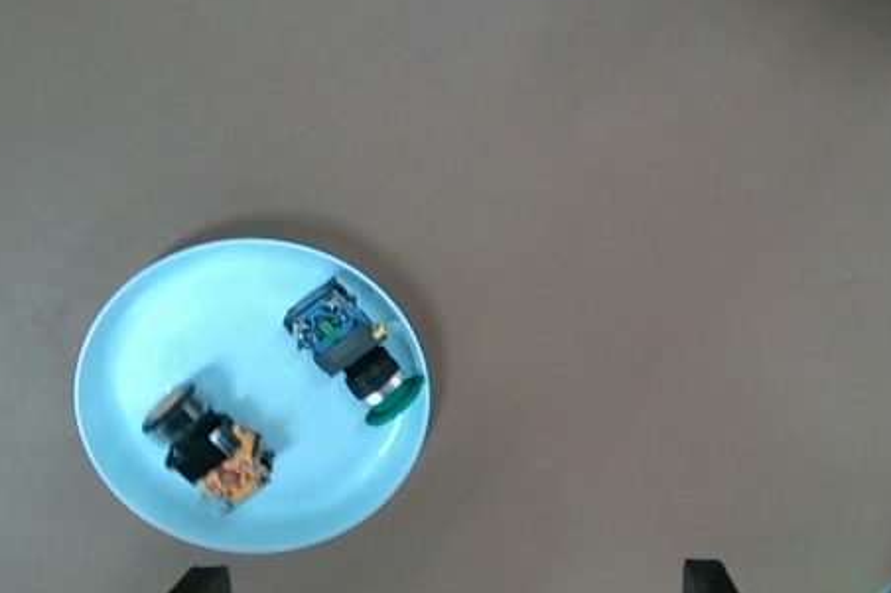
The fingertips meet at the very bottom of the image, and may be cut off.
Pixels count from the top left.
- How far forward of the tool tip is the light blue plate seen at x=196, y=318, along the tool axis?
A. 9.9in
B. 38.8in
C. 19.6in
- A. 9.9in
- Is the light blue plate left or right of the robot hand?
A. left
B. right
- A. left
